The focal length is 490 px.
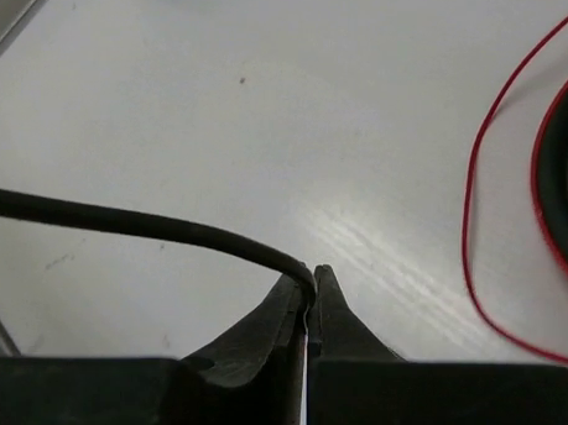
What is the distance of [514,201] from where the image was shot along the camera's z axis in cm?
24.8

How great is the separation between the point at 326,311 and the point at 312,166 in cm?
21.8

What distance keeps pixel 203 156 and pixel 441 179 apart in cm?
17.2

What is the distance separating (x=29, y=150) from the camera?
45.0 centimetres

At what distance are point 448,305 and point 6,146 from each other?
0.419 meters

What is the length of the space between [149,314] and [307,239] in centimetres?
11.9

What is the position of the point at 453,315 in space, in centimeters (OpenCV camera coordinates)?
(8.7, 5.3, 24.2)

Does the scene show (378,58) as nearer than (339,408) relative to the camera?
No

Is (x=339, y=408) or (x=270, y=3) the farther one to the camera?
(x=270, y=3)

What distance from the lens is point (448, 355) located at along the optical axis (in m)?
0.237

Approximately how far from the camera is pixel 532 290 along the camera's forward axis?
23.0 cm

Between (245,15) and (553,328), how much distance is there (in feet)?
1.039

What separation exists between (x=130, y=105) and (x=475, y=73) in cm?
27.3

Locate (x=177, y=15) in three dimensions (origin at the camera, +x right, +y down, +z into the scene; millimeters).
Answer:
(-92, -171, 430)

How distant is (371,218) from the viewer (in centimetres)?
28.2

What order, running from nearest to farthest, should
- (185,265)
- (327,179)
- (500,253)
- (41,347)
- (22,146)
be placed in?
(500,253)
(327,179)
(185,265)
(41,347)
(22,146)

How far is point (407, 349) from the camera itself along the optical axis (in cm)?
24.7

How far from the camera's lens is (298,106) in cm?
33.5

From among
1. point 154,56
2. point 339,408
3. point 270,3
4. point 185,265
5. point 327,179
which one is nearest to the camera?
point 339,408

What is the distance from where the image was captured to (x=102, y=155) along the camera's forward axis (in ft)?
1.330

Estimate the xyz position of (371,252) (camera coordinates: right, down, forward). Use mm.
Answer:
(50, 23, 274)

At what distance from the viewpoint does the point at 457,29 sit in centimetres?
30.3

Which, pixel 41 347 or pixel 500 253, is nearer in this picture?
pixel 500 253
